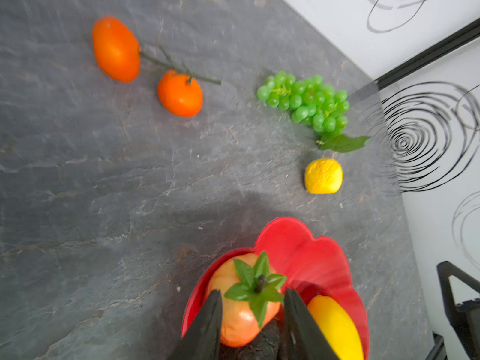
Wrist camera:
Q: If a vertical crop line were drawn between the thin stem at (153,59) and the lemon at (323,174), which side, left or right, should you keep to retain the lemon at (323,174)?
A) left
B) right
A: B
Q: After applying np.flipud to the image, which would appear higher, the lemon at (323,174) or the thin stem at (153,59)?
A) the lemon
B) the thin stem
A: A
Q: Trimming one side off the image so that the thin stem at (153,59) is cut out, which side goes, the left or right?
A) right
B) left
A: B
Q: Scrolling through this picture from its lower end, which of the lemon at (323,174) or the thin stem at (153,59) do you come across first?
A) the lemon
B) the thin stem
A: A
